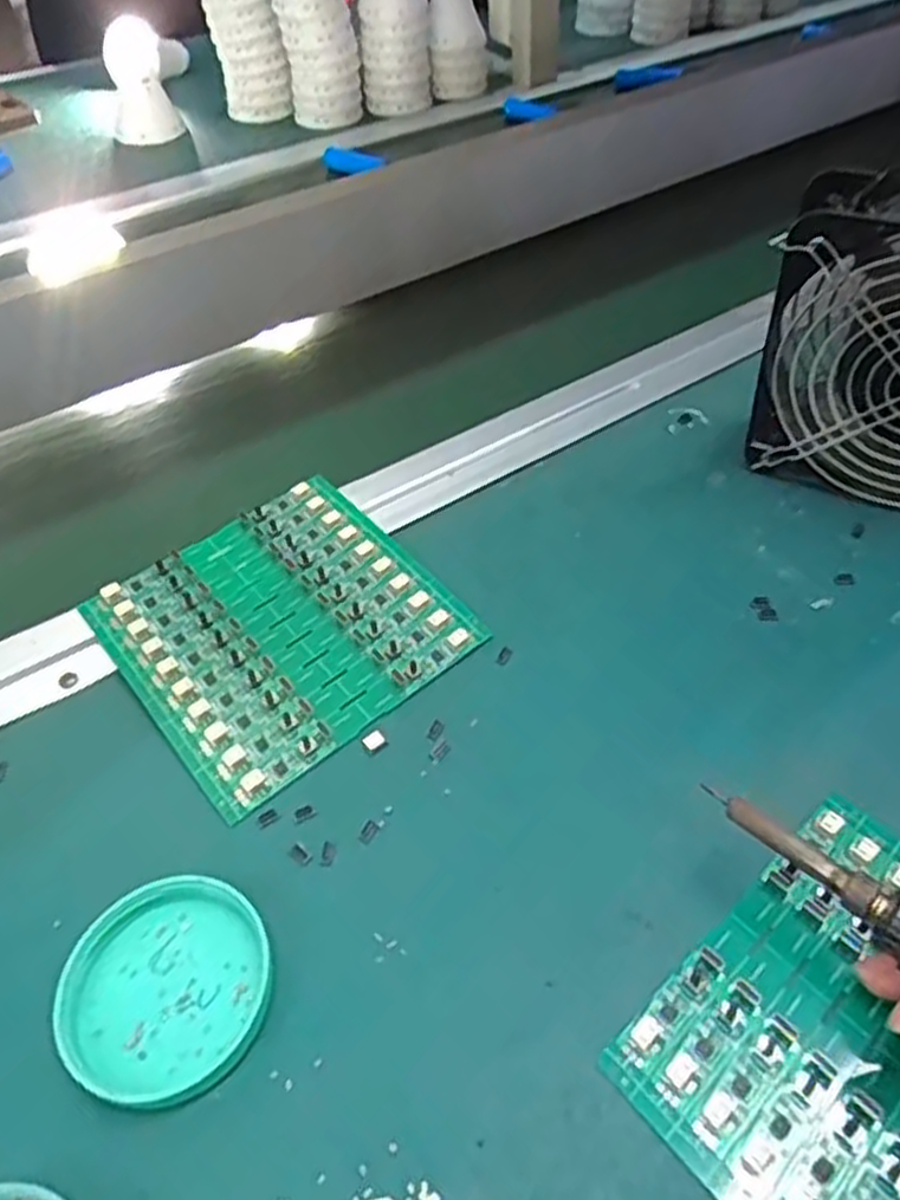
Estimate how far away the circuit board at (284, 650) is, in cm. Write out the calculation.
Endpoints: (153, 721), (400, 547)
Physical span ~ 13.9 cm
Apparent span = sqrt((400 - 153)**2 + (721 - 547)**2) = 302 px
Focal length ~ 900 px
Distance from the camera = focal length * physical span / apparent span = 900 * 13.9 / 302 = 41.4 cm
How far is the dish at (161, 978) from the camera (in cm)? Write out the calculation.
Endpoints: (166, 877), (164, 1109)
Physical span ~ 7.7 cm
Apparent span = sqrt((166 - 164)**2 + (1109 - 877)**2) = 232 px
Distance from the camera = focal length * physical span / apparent span = 900 * 7.7 / 232 = 29.9 cm
